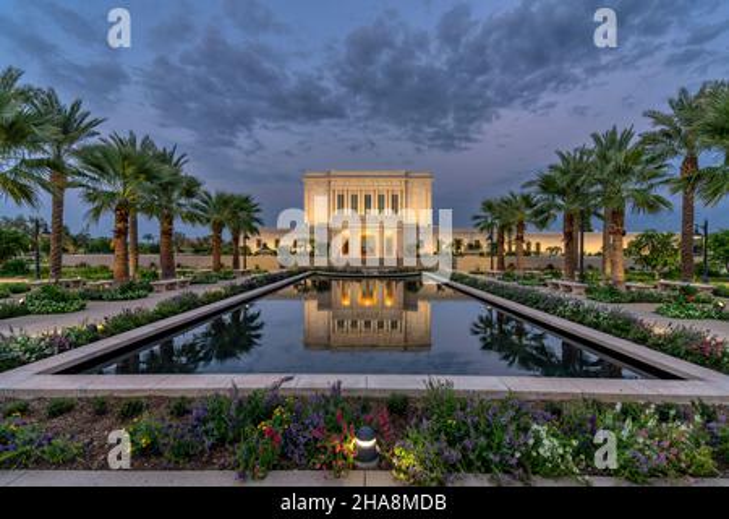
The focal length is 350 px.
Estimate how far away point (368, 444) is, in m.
3.107
